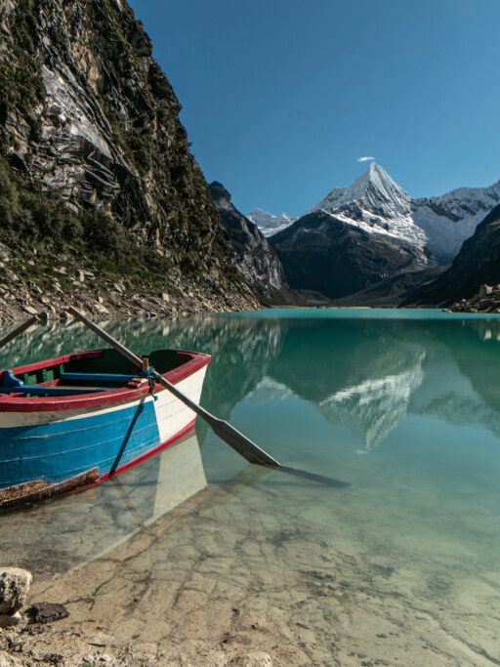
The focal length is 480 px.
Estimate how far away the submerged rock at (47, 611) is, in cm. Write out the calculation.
Opposite edges: (27, 616), (66, 608)
Real size ≈ 36.3 cm
Apparent size = √((66 - 27)² + (616 - 608)²) = 40 px
Depth = focal length × real size / apparent size = 480 × 36.3 / 40 = 435.6 cm
